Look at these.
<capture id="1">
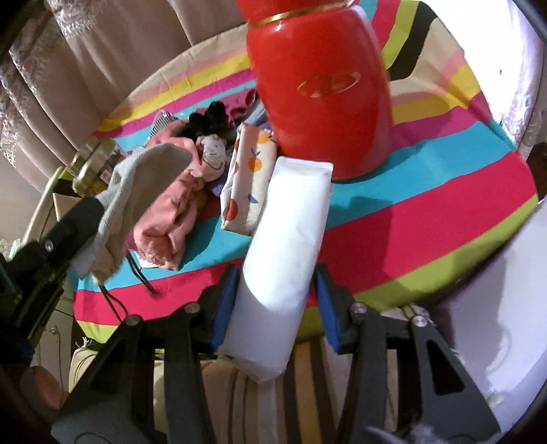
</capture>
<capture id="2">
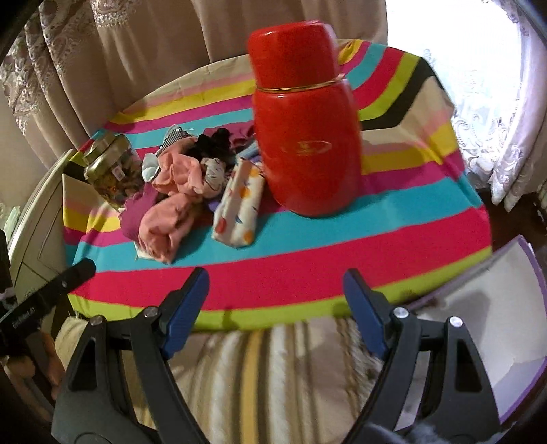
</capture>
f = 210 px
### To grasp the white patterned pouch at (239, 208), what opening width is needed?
50 mm

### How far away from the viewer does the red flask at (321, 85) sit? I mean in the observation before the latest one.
133 mm

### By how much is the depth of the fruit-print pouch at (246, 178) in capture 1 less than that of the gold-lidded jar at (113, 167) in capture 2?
128 mm

